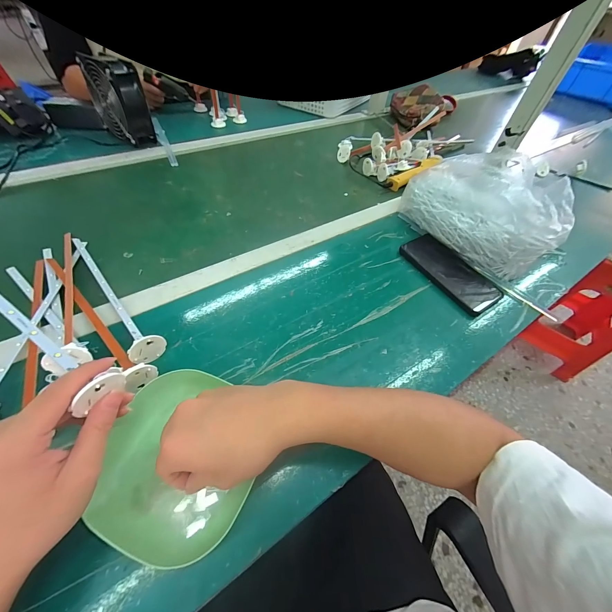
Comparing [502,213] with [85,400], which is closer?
[85,400]

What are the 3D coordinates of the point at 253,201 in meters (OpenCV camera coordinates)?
(-0.106, -0.213, 0.548)

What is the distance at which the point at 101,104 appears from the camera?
62.1 centimetres

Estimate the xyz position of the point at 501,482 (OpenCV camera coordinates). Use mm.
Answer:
(158, 143, 217)

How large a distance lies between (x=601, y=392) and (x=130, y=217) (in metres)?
1.838

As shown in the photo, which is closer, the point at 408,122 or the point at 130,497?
the point at 130,497

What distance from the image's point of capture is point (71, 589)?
0.206m

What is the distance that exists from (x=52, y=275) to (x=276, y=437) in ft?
1.376

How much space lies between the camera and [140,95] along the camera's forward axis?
23.10 inches

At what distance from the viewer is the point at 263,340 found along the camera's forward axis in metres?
0.347

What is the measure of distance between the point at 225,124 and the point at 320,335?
747 mm

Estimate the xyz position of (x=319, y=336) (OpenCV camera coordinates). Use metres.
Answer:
(0.018, 0.041, 0.359)

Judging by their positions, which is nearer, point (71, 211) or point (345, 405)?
point (345, 405)

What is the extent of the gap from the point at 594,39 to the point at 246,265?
9.088 ft

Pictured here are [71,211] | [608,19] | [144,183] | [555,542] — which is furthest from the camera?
[608,19]

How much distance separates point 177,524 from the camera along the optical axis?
0.232 meters

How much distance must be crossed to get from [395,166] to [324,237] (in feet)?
1.061

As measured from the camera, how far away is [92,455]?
19.6 cm

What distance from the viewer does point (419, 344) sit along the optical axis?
366 millimetres

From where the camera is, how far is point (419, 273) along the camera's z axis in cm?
44.6

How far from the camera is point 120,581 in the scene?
0.699 feet

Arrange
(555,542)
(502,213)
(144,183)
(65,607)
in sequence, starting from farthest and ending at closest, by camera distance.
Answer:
(144,183) → (502,213) → (65,607) → (555,542)
